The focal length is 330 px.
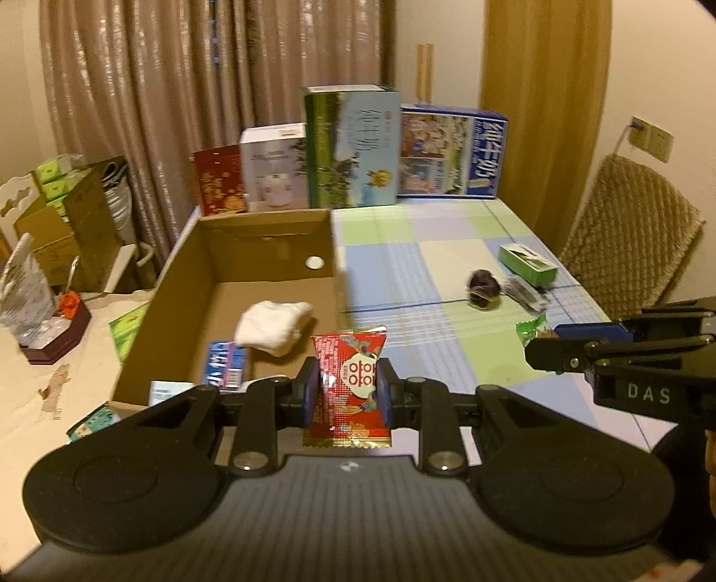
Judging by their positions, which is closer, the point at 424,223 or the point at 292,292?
the point at 292,292

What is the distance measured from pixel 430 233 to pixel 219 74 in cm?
126.0

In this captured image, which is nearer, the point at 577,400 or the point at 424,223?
the point at 577,400

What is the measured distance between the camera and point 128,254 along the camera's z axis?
1252 millimetres

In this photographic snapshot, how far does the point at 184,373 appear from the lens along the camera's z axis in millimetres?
387

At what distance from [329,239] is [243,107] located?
121.3 cm

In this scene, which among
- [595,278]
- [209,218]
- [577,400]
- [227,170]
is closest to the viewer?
[577,400]

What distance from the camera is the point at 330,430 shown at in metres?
0.141

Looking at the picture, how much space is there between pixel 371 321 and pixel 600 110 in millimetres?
1070

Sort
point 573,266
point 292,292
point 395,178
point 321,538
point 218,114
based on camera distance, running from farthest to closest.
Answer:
point 218,114 > point 573,266 > point 395,178 > point 292,292 > point 321,538

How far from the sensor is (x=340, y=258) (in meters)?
0.614

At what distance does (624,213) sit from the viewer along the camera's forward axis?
735 mm

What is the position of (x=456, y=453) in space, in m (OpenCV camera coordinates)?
(0.023, 0.036, 0.062)

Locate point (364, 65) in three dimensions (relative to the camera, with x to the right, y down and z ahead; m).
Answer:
(0.075, -1.029, 1.335)

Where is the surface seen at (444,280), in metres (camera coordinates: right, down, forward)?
(0.164, -0.005, 0.563)

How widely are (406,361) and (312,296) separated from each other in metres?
0.184

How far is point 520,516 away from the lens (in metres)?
0.040

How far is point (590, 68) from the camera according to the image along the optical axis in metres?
0.676

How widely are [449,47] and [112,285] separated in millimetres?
1459

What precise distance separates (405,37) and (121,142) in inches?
55.77

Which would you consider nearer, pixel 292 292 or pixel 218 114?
pixel 292 292

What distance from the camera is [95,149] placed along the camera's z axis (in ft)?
4.283

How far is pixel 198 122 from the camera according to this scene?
1353mm
